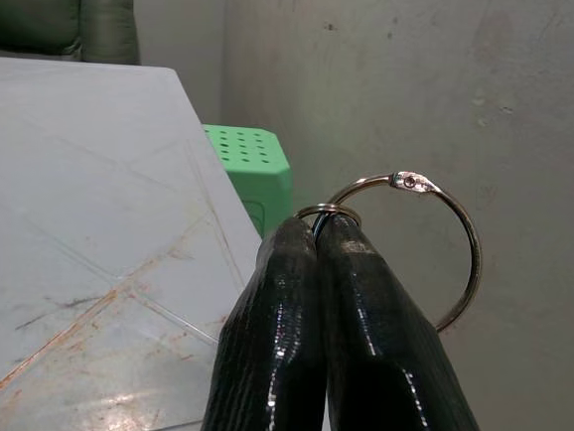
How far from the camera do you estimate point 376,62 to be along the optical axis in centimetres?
67.1

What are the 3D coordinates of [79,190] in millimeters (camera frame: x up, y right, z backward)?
(21, -172, -332)

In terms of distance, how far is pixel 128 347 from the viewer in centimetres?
20.4

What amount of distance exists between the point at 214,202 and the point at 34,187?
5.77 inches

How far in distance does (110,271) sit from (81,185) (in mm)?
126

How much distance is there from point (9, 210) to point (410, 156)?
1.619 feet

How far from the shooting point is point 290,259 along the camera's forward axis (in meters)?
0.08

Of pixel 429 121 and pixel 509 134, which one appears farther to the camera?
pixel 429 121

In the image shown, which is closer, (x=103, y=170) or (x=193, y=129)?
(x=103, y=170)

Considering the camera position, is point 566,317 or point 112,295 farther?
point 566,317

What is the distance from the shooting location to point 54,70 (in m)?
0.79

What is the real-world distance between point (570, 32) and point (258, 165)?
0.51m

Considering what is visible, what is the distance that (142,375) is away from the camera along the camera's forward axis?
191 mm

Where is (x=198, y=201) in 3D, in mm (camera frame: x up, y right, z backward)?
(13, -76, -345)

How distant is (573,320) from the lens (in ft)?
1.25

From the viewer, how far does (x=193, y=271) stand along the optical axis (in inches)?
10.34

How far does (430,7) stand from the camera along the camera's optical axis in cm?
54.1
